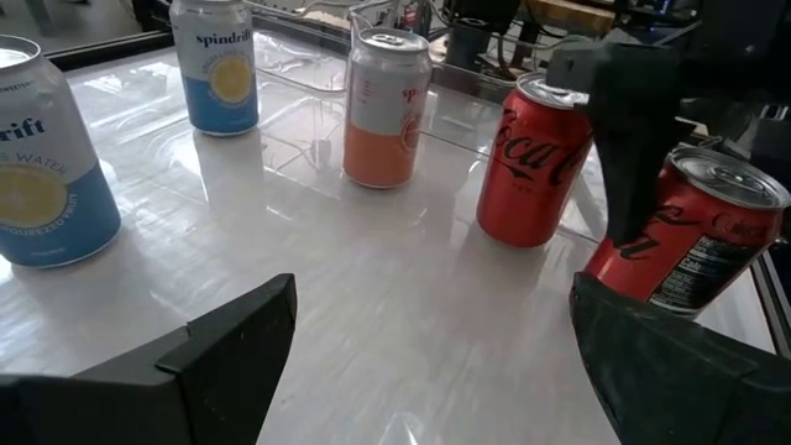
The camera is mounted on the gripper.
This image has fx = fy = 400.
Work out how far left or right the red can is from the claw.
3.1 inches to the right.
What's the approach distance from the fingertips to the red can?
6.8 inches.
